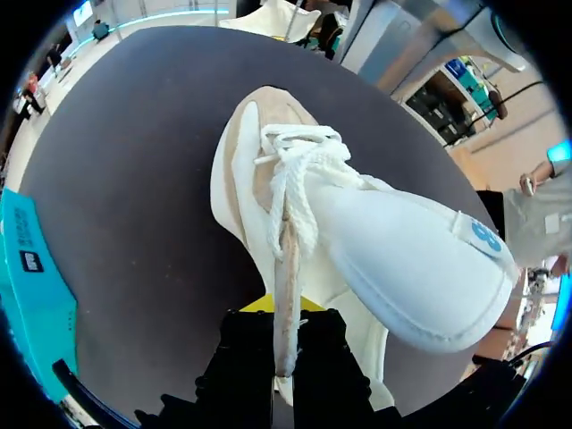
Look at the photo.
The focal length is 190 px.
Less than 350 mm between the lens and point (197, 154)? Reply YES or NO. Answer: YES
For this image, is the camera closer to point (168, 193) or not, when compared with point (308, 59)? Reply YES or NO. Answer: YES
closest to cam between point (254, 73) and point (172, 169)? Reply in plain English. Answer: That's point (172, 169).
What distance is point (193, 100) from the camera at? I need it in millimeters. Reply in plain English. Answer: Point (193, 100) sits about 225 mm away.
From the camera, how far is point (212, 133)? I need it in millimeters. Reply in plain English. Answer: The depth is 221 mm.
